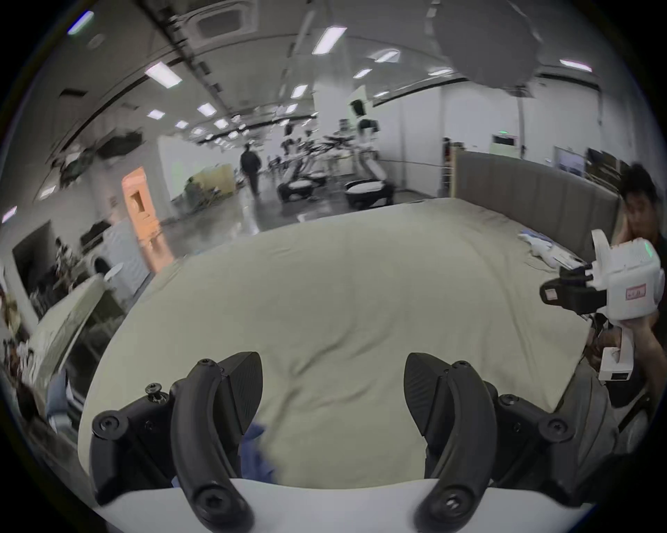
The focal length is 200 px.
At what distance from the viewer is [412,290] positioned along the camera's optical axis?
1.580 feet

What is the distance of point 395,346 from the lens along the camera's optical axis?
1.151ft

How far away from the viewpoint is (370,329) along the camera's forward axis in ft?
1.298

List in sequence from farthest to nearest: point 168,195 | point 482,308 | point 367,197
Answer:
point 168,195 > point 367,197 > point 482,308

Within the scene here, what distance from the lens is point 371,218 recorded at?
98.2 cm

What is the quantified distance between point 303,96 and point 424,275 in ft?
27.406

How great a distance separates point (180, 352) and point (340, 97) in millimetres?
6819

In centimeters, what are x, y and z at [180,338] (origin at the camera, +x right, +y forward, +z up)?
(-41.6, 40.8, -19.3)

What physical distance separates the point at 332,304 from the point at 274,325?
14.8cm

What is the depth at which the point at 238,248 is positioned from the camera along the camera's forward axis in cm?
85.2

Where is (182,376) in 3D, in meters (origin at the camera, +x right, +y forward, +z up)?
(-0.338, 0.311, -0.244)

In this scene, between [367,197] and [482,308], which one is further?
[367,197]

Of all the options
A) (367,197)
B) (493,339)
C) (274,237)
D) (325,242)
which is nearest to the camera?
(493,339)

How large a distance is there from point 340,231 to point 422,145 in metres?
2.800

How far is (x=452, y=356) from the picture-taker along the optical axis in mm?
303

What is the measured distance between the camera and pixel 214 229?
130.80 inches

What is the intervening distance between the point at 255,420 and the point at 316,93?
6.892 m

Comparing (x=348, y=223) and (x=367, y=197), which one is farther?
(x=367, y=197)

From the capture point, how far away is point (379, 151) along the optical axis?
3746 millimetres

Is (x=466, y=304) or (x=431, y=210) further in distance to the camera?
(x=431, y=210)

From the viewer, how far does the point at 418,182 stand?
295.6 centimetres

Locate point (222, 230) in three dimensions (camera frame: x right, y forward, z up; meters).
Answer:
(-1.979, 3.118, 0.660)

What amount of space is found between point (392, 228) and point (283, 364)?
720 mm
